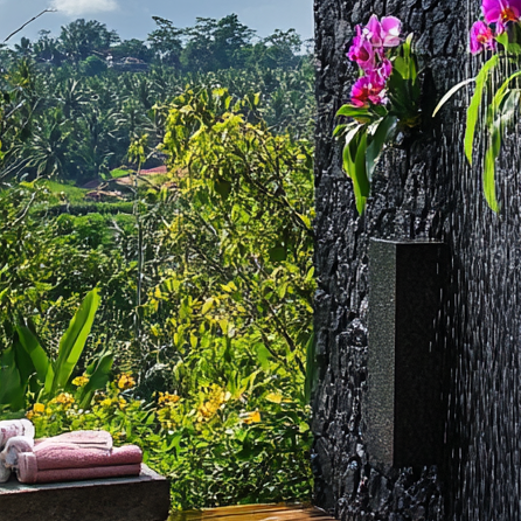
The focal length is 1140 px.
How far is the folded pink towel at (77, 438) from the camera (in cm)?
382.6
